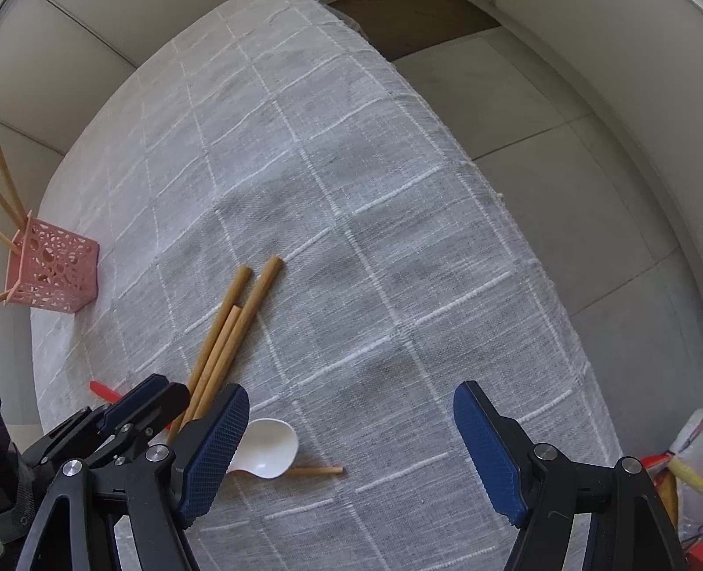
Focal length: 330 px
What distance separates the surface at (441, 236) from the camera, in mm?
about 163 mm

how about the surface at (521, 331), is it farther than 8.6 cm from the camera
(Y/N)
Y

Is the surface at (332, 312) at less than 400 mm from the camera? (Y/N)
Y

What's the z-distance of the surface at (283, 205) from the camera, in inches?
about 7.7 in

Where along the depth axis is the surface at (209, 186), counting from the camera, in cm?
about 22.6 cm

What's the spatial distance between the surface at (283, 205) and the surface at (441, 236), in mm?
about 98 mm

